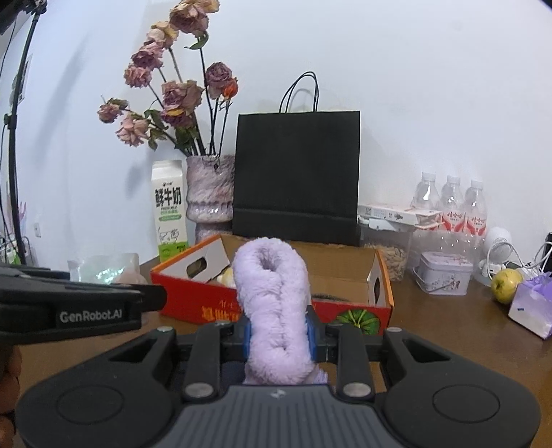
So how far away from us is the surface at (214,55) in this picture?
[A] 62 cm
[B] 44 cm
[A]
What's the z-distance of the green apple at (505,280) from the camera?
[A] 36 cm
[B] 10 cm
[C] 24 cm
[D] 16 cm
[A]
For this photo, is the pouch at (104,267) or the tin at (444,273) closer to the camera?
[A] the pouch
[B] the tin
[A]
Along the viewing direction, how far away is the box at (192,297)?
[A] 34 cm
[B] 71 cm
[A]
